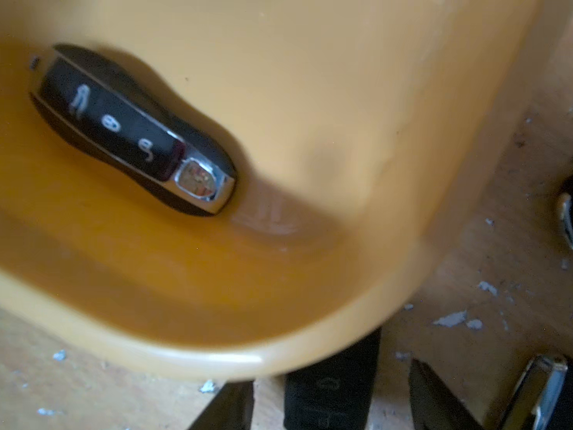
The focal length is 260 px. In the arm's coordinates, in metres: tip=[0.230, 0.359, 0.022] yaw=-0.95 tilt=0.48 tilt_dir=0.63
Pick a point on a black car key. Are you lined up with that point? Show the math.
Black car key: pixel (329, 389)
Where the gripper would land: (327, 379)
Offset right in the picture ≈ 0.001 m
Offset up in the picture ≈ -0.003 m
Picture right, in the arm's axes = (cos(yaw), sin(yaw)) = (cos(-0.95), sin(-0.95)) = (0.582, -0.813)
Picture up, in the arm's axes = (-sin(yaw), cos(yaw)) = (0.813, 0.582)
Move = offset right * picture right + offset up * picture up = 0.001 * (0.582, -0.813) + (-0.003) * (0.813, 0.582) = (-0.002, -0.003) m
New position = tip + move = (0.230, 0.359) + (-0.002, -0.003) = (0.228, 0.356) m
Distance to move = sqrt((-0.002)^2 + (-0.003)^2) = 0.004 m
Lined up (within 0.02 m)? 0.004 < 0.02, so yes
